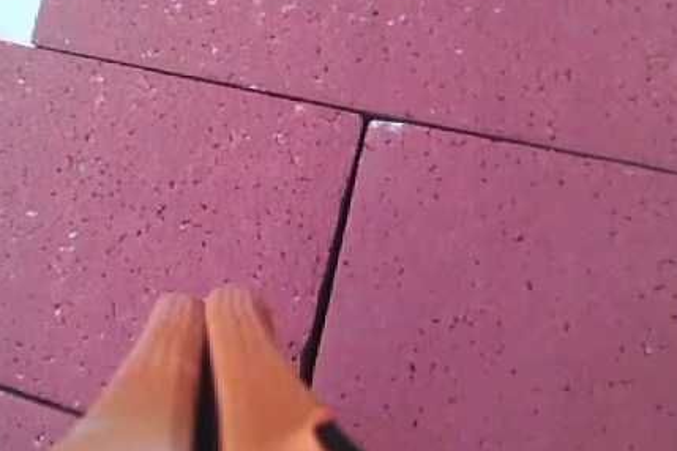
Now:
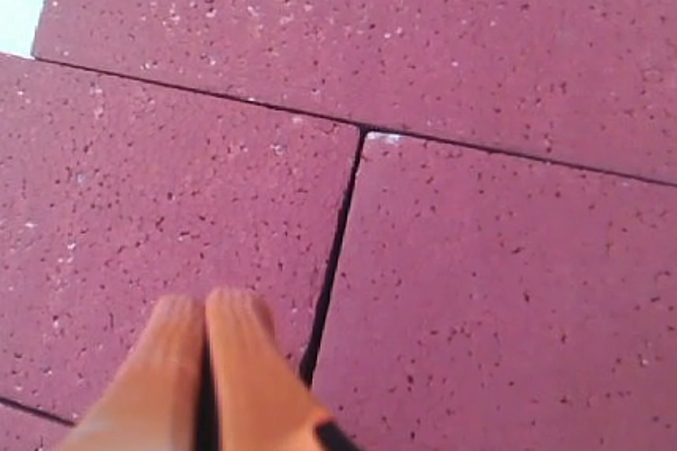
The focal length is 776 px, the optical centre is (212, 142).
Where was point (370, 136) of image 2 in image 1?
[372, 124]
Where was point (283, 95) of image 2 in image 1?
[285, 83]
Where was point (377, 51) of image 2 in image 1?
[381, 38]
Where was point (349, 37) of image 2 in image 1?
[352, 24]
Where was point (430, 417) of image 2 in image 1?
[432, 405]
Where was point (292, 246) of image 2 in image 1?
[294, 235]
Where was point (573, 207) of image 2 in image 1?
[577, 195]
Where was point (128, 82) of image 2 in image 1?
[130, 70]
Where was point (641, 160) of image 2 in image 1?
[646, 147]
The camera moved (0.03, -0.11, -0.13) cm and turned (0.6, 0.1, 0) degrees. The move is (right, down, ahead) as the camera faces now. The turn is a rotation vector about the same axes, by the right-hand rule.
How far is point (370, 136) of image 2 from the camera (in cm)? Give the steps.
Same point in image 1: (372, 124)
Lens distortion: small
With the camera's turn undone = (372, 124) rotated by (-0.6, -0.1, 0) degrees = (371, 132)
Disparity in y = 132 - 136 = -4 px, too small to triangulate
Estimated depth ≈ 25.7 cm
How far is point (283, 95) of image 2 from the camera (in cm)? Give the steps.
Same point in image 1: (285, 83)
Lens distortion: small
With the camera's turn undone = (285, 83) rotated by (-0.6, -0.1, 0) degrees = (284, 91)
Disparity in y = 91 - 95 = -4 px, too small to triangulate
Estimated depth ≈ 26.7 cm
